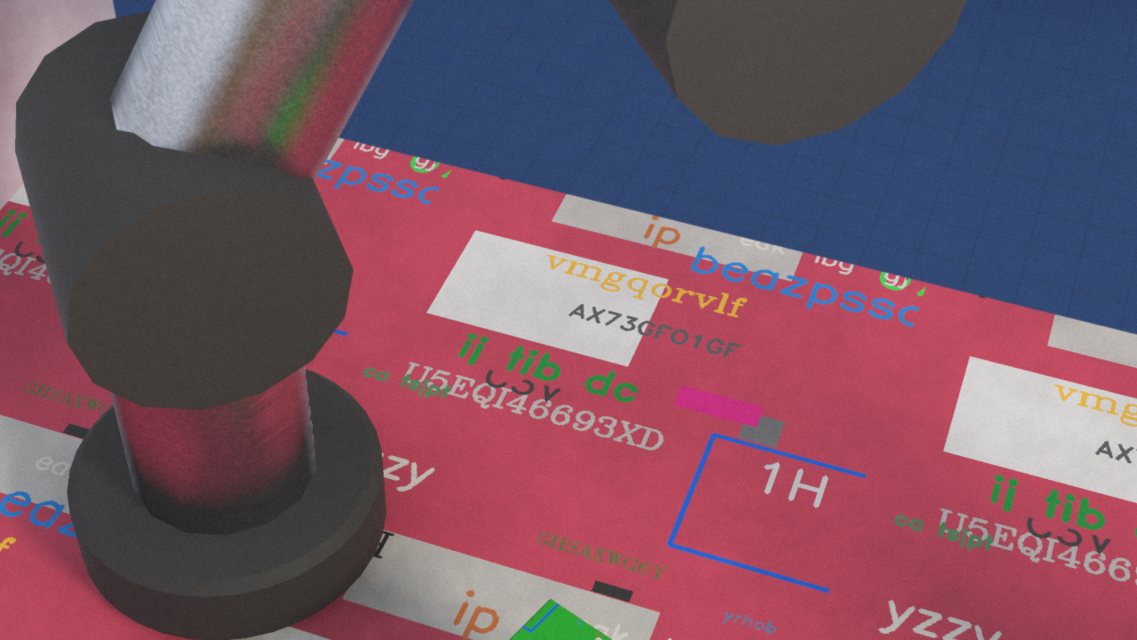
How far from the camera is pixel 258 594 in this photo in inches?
25.68

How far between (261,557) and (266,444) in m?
0.045

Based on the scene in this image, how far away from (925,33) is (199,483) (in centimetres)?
30.7

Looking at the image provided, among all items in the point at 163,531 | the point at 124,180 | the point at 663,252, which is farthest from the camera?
the point at 663,252

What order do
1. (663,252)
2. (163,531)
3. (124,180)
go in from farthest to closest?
(663,252) → (163,531) → (124,180)

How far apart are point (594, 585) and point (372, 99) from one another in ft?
4.190

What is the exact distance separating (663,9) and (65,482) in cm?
38.0

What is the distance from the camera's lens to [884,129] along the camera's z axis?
6.174ft

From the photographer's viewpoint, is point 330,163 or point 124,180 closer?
point 124,180

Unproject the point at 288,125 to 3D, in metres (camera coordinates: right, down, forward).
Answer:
(-0.085, -0.059, 0.547)

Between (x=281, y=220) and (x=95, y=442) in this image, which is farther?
(x=95, y=442)

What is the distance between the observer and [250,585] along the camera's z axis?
650mm

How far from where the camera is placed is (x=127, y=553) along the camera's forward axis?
656 mm

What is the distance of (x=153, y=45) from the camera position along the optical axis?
21.49 inches

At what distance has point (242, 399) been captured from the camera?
0.619 meters

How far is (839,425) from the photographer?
0.753 metres

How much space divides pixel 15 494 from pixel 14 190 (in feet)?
0.618

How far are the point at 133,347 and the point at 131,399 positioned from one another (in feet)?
0.075

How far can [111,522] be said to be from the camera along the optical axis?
2.187 feet

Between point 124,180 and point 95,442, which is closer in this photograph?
point 124,180

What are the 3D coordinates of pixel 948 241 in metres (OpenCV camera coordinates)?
(0.372, -0.077, 1.759)

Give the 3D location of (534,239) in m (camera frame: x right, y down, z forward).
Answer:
(-0.016, -0.037, 0.833)

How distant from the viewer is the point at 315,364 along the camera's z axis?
774 mm
